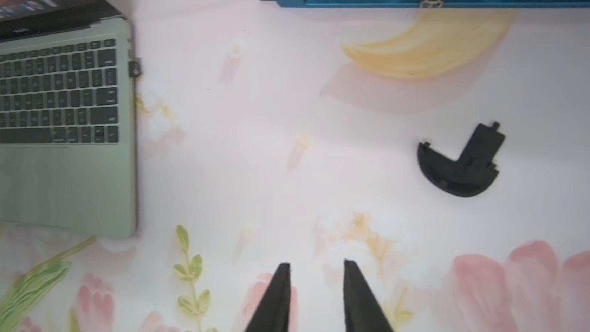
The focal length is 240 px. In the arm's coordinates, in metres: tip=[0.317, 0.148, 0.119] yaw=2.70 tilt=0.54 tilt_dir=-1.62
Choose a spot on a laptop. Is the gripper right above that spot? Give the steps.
Laptop: pixel (56, 48)
Where the gripper would land: (344, 209)
Offset right in the image ≈ -0.317 m
Offset up in the image ≈ 0.150 m
Image right, in the arm's axes = (cos(yaw), sin(yaw)) = (cos(2.70), sin(2.70)) = (-0.904, 0.427)
Image up, in the arm's axes = (-sin(yaw), cos(yaw)) = (-0.427, -0.904)
Move = offset right · image right + offset up · image up = -0.317 · (-0.904, 0.427) + 0.150 · (-0.427, -0.904) = (0.223, -0.271) m
Goal = tip + move = (0.317, 0.148) + (0.223, -0.271) = (0.540, -0.123) m
Length of the move = √(0.223² + (-0.271)²) = 0.351 m
Lined up (within 0.02 m)? 0.351 ≥ 0.02, so no
